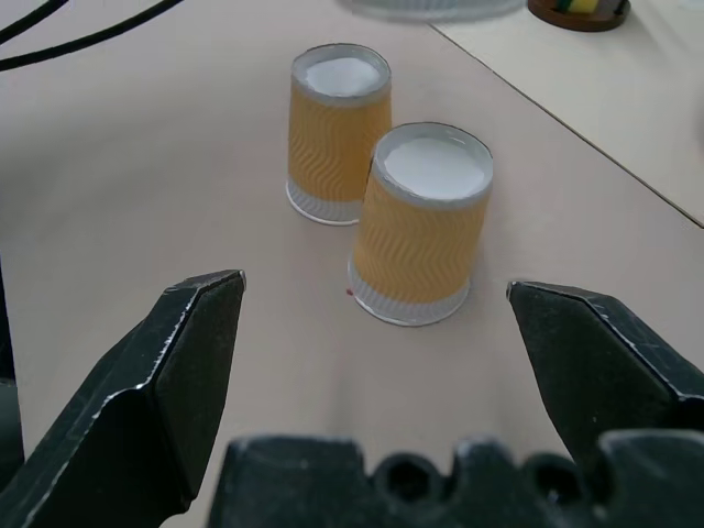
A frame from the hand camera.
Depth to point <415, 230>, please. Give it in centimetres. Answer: 18.8 cm
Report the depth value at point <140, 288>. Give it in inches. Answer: 9.3 in
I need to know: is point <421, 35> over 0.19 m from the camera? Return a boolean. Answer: true
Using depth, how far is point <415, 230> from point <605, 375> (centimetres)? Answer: 12.4 cm
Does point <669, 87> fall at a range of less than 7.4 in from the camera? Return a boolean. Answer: false
